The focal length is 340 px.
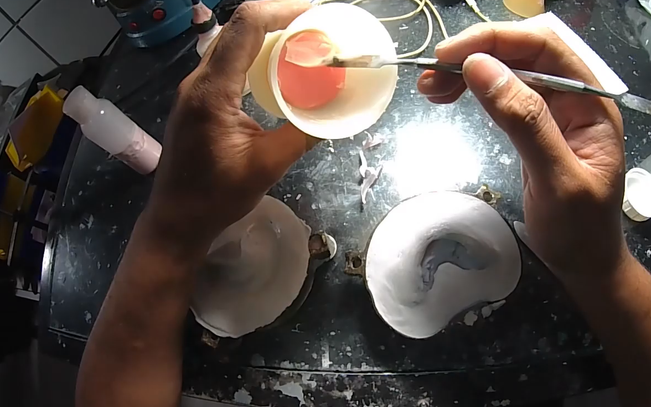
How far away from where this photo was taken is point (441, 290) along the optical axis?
0.203m

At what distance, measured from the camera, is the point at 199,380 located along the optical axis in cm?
24.4

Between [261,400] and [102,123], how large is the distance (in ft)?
0.892

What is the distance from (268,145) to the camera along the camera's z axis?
0.578ft

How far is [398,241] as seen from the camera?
216mm

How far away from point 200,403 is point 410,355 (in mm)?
1057

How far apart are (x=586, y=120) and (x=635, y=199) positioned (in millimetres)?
165

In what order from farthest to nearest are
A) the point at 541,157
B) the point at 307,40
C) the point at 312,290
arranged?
1. the point at 312,290
2. the point at 307,40
3. the point at 541,157

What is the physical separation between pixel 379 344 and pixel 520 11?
14.68 inches

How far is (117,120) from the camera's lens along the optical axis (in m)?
0.266

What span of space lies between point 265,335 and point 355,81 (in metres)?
0.191

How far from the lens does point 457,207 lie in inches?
8.53

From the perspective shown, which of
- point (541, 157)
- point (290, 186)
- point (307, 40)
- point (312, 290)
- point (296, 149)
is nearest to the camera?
point (541, 157)

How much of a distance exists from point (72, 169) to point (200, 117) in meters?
0.367

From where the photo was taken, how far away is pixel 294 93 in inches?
6.63

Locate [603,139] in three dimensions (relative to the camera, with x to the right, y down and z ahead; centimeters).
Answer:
(11.5, -3.1, 10.6)

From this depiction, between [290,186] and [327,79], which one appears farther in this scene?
[290,186]

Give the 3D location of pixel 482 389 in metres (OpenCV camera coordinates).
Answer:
(0.110, 0.130, 0.196)

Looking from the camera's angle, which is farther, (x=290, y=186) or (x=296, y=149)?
(x=290, y=186)

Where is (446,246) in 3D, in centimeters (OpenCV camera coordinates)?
(7.9, 2.7, 21.1)

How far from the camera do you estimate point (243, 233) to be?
237mm

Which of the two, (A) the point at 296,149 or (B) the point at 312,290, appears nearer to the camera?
(A) the point at 296,149

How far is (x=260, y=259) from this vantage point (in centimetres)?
23.5
